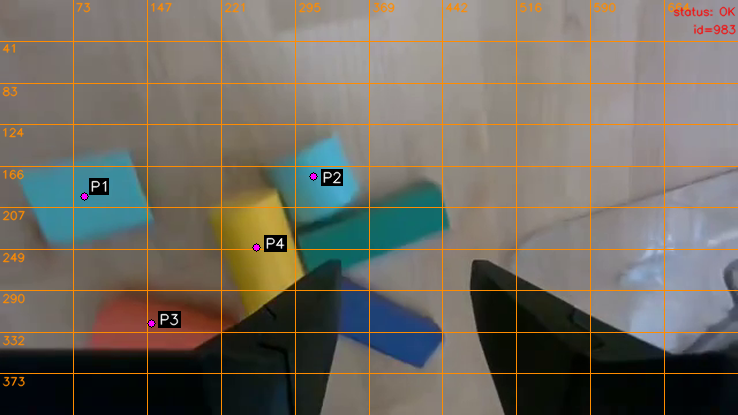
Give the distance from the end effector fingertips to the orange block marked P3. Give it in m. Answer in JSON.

{"result_m": 0.115}

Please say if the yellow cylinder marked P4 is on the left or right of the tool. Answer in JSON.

{"result": "left"}

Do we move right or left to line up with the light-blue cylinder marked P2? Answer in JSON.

{"result": "left"}

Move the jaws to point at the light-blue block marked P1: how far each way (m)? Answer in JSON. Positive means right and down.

{"right_m": -0.116, "down_m": -0.012}

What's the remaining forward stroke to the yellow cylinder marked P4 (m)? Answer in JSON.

{"result_m": 0.039}

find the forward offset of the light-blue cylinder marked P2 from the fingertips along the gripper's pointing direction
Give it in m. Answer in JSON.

{"result_m": 0.060}

